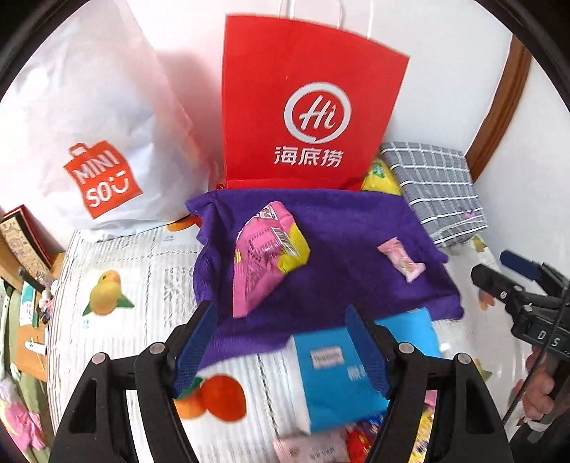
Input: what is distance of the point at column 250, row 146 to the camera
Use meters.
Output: Approximately 0.252 m.
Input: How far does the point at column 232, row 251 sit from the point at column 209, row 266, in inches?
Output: Approximately 2.2 in.
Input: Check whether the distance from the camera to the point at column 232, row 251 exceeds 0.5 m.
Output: No.
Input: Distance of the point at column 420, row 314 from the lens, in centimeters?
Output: Approximately 19.0 cm.
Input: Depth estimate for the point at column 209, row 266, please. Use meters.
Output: Approximately 0.222 m.
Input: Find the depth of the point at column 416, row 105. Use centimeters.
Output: Approximately 32.6 cm.
